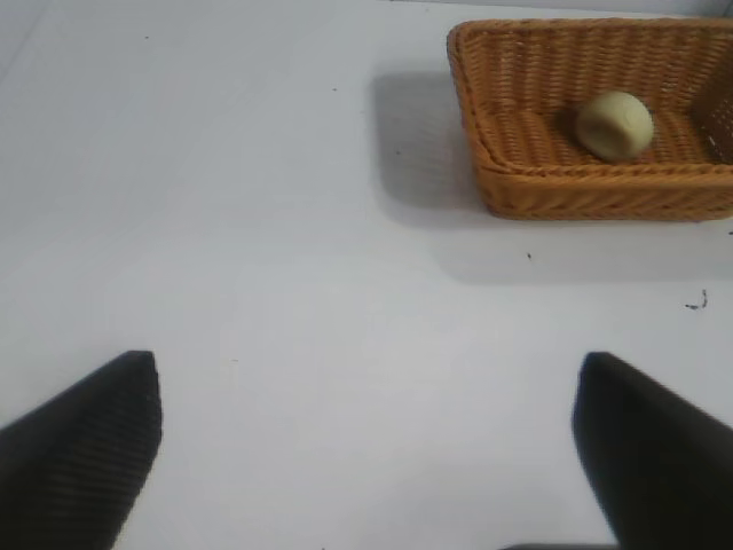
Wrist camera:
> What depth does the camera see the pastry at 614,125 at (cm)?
Estimated at 44.0 cm.
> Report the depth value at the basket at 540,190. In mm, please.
It's about 380 mm away.
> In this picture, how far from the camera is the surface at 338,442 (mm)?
The depth is 335 mm.
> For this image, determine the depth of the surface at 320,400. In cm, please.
It's roughly 34.9 cm from the lens.
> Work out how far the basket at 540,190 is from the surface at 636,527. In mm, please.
approx 299 mm
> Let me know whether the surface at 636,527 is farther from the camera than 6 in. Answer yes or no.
No
